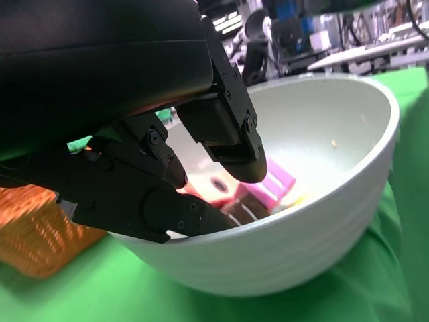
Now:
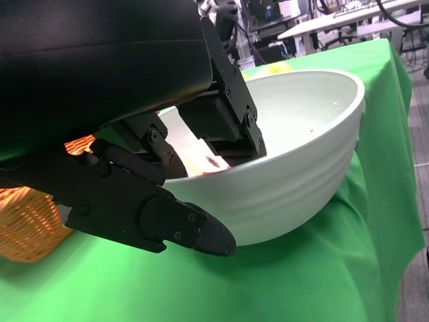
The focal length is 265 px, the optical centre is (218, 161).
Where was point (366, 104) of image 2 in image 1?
[400, 132]
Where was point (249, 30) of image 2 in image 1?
[279, 62]
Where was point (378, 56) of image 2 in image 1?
[413, 84]
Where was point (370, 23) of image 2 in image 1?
[405, 54]
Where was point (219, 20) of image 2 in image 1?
[249, 51]
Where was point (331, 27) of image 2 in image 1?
[363, 58]
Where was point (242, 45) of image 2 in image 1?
[272, 76]
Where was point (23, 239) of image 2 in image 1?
[35, 253]
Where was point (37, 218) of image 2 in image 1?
[50, 232]
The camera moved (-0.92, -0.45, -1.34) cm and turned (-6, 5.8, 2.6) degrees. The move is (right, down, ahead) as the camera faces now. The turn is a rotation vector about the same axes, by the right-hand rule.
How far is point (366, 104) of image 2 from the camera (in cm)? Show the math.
In image 1: (400, 132)
Lens distortion: small
With the camera's turn undone = (400, 132) rotated by (6, -5.8, -2.6) degrees = (364, 99)
Parallax in y = 99 − 104 = -5 px, too small to triangulate
Depth ≈ 39.5 cm
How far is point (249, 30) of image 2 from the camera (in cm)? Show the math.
In image 1: (279, 62)
Lens distortion: small
With the camera's turn undone = (279, 62) rotated by (6, -5.8, -2.6) degrees = (248, 29)
Parallax in x = 248 − 249 = -1 px, too small to triangulate
Depth ≈ 321.3 cm
